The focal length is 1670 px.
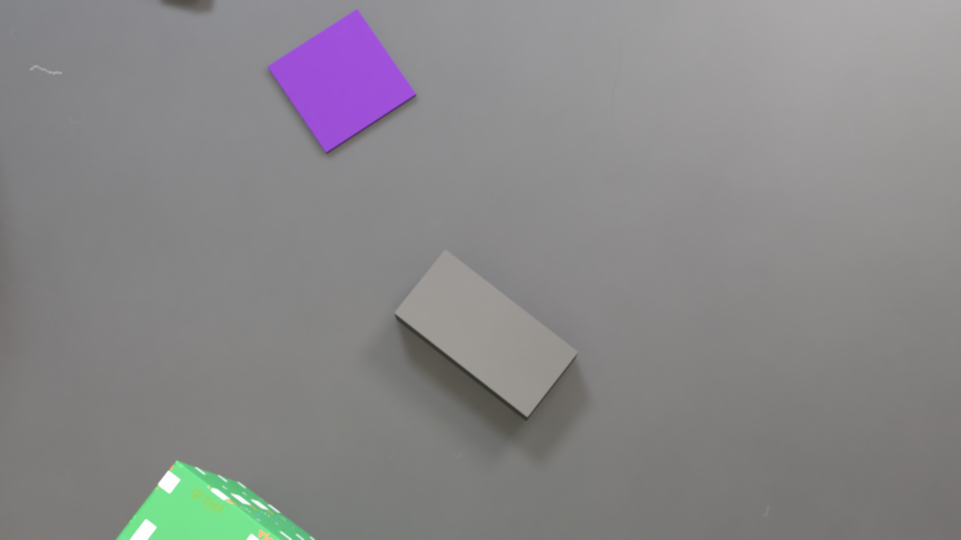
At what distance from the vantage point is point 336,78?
29.48 inches

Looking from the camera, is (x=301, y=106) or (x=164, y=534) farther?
(x=301, y=106)

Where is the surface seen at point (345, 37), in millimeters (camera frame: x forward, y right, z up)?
(752, -61, 105)

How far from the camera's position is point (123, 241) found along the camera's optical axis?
739 mm

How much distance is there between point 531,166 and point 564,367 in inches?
3.76

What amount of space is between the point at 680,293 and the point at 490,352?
91 mm

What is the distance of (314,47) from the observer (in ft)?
2.465

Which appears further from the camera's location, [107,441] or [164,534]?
[107,441]

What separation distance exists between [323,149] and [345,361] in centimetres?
9.6

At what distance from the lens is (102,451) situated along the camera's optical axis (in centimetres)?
72.2

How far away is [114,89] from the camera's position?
2.463ft

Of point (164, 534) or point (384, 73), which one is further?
point (384, 73)

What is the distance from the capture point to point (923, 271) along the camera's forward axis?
73.6 cm

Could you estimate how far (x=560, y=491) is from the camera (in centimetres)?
71.9

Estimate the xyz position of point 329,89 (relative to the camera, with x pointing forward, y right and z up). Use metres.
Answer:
(0.748, -0.067, 0.081)

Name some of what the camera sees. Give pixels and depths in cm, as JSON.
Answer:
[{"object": "tile", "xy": [341, 81], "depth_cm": 74.9}]

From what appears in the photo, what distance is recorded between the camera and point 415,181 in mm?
743
